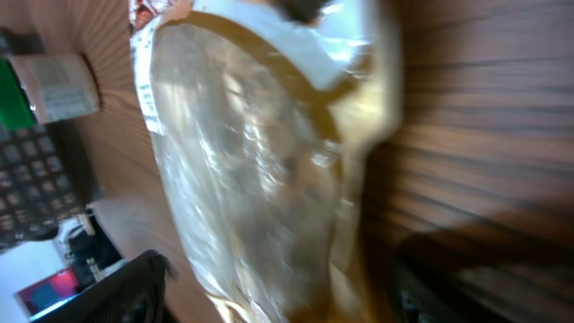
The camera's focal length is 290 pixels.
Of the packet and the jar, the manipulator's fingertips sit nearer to the packet.
